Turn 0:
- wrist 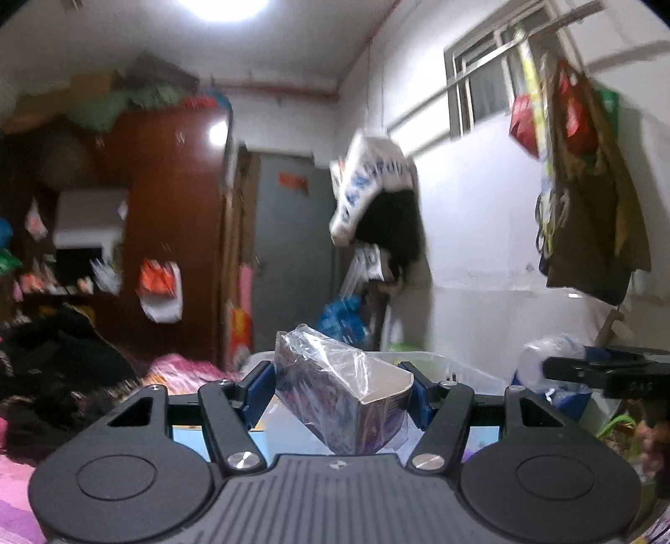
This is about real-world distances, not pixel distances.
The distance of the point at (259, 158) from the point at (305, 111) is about 82 centimeters.
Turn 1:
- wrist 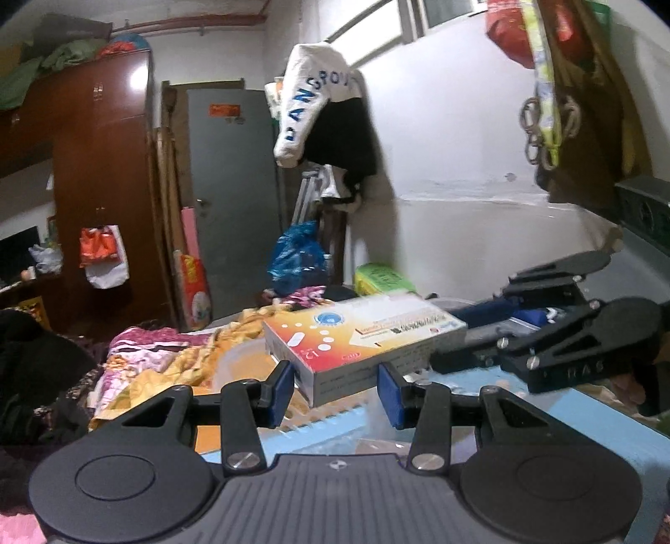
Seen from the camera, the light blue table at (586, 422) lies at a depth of 27 centimeters.
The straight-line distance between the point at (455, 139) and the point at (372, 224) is 62 centimeters.
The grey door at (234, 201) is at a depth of 238 centimeters.
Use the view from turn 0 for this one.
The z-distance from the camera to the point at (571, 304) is 71 centimeters.
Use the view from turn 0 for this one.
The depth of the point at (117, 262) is 227 centimeters.
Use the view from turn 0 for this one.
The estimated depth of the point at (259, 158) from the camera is 259 centimeters.
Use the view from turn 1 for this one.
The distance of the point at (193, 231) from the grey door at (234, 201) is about 42 centimeters.
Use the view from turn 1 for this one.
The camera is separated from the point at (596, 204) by 44 centimeters.
